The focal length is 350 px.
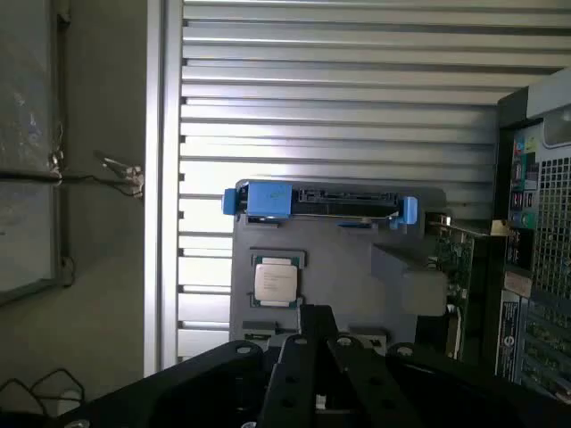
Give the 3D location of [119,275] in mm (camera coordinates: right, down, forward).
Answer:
(-572, 200, 1206)

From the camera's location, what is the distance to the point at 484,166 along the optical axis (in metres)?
0.363

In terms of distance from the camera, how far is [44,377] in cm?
124.6

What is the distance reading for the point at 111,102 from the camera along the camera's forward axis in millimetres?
1157

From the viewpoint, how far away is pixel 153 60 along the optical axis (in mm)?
362

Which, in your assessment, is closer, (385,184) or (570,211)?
(570,211)

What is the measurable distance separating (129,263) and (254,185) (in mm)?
1131

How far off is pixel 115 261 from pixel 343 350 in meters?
1.259

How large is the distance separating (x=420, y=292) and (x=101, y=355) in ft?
4.333

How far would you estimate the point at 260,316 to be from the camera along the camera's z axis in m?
0.365

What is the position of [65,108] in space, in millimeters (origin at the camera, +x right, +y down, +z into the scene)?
(-733, -368, 1163)

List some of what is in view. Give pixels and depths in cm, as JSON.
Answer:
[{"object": "cpu", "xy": [275, 279], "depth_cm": 35.3}, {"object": "grey fixture", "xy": [356, 258], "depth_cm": 36.3}]

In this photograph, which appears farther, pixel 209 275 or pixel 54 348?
pixel 54 348

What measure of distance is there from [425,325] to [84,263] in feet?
3.974

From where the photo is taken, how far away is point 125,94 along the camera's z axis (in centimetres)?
115.4

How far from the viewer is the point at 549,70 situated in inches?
13.98

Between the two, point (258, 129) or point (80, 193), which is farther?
point (80, 193)

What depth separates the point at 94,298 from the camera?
1216 millimetres
